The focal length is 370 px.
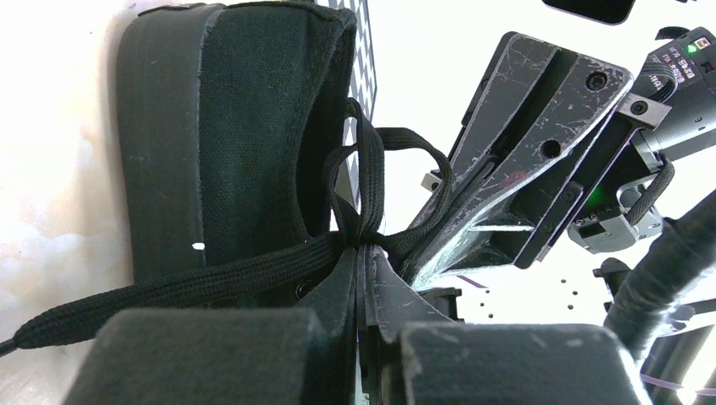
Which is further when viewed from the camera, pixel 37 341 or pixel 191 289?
pixel 191 289

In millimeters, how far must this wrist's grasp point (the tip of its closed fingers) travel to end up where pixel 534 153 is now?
80

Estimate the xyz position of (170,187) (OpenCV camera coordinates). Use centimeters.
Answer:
(-6.1, -0.5, 11.3)

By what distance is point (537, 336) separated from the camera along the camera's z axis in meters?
0.034

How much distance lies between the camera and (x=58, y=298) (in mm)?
97

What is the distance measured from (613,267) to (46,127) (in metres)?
0.549

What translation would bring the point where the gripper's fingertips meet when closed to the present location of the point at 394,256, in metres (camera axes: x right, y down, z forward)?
(0.012, 0.001, -0.012)

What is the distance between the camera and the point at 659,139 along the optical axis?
214mm

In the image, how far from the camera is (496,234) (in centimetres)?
18.7

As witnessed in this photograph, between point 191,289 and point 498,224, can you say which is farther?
point 498,224

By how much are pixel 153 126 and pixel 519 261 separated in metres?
0.172

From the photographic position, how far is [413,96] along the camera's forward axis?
2.250 ft

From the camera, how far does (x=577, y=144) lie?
16.0 cm

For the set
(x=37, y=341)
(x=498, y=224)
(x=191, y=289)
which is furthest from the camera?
(x=498, y=224)

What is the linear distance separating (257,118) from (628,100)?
0.157 meters

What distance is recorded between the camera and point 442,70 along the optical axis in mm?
654

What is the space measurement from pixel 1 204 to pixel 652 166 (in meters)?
0.318

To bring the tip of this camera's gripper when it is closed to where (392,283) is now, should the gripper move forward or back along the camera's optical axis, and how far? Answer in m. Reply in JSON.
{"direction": "back", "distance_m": 0.047}

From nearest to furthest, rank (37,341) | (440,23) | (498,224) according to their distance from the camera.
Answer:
(37,341)
(498,224)
(440,23)

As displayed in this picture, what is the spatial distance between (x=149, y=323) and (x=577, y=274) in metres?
0.545

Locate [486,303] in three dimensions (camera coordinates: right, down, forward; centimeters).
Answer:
(17.5, 14.4, 51.8)

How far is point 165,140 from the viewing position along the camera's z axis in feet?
0.368

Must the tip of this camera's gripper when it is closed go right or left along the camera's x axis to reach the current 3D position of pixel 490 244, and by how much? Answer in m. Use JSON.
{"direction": "right", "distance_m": 0.066}

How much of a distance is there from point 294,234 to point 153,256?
0.047 meters

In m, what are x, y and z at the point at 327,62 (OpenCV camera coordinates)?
(-0.013, -0.049, 0.128)

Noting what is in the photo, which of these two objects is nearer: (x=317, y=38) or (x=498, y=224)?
(x=317, y=38)

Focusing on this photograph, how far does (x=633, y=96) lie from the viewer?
0.516 ft
